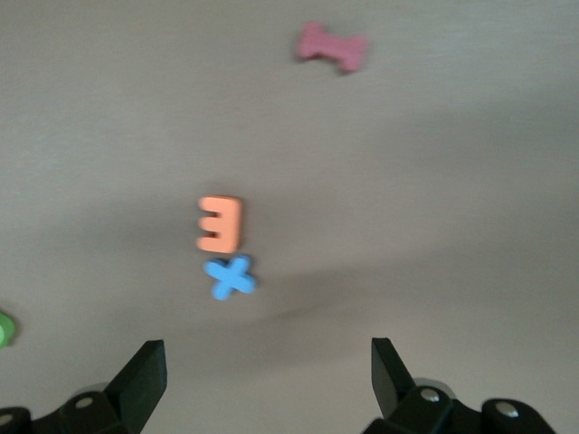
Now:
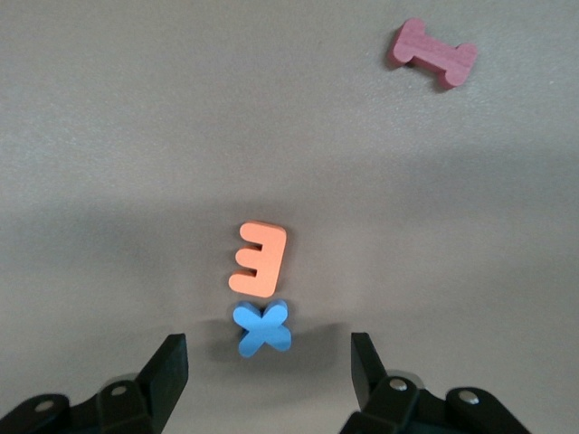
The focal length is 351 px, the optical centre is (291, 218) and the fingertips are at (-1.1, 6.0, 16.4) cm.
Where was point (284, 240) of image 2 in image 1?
[239, 208]
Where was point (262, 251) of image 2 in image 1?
[221, 218]
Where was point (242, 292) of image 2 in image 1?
[209, 250]
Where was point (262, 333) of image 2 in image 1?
[231, 281]
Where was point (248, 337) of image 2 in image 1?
[220, 285]
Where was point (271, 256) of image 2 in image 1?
[230, 221]
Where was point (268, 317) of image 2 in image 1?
[233, 268]
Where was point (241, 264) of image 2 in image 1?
[204, 229]
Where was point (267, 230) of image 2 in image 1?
[223, 201]
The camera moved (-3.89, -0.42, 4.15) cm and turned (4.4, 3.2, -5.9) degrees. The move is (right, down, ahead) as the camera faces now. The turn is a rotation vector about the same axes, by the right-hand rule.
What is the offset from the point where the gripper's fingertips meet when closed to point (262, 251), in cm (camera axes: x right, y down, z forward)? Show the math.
Match in image 1: (221, 218)
Lens distortion: small
Without the rotation = (221, 218) rotated by (-4.4, -3.2, 5.9) degrees = (199, 237)
Shift in x = 199 - 262 = -63 px
Pixels from centre = 199 - 291 = -92 px
Depth = (focal length * move right - pixels from centre * move ahead) / shift = (351 * (-3.89) - (-92) * 4.15) / (-63) = (-1365.39 - (-381.8)) / (-63) = -983.59 / (-63) = 15.6 cm
Right of the camera = (x - centre x) * depth / focal length = (262 - 291) * 15.6 / 351 = -1.3 cm
Down from the camera = (y - centre y) * depth / focal length = (251 - 218) * 15.6 / 351 = 1.5 cm
From the fingertips = (right, down, depth) - fingertips = (-1.3, 1.5, 15.6) - (-1.1, 6.0, 16.4) = (-0.2, -4.5, -0.8) cm
Between the fingers? no
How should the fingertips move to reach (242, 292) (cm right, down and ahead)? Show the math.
Match in image 1: (209, 250)
Lens distortion: small
Without the rotation = (209, 250) rotated by (-4.4, -3.2, 5.9) degrees = (183, 268)
Shift in x = 183 - 242 = -59 px
Pixels from centre = 183 - 291 = -108 px
Depth = (focal length * move right - pixels from centre * move ahead) / shift = (351 * (-3.89) - (-108) * 4.15) / (-59) = (-1365.39 - (-448.2)) / (-59) = -917.19 / (-59) = 15.5 cm
Right of the camera = (x - centre x) * depth / focal length = (242 - 291) * 15.5 / 351 = -2.2 cm
Down from the camera = (y - centre y) * depth / focal length = (292 - 218) * 15.5 / 351 = 3.3 cm
From the fingertips = (right, down, depth) - fingertips = (-2.2, 3.3, 15.5) - (-1.1, 6.0, 16.4) = (-1.1, -2.7, -0.9) cm
Between the fingers? no
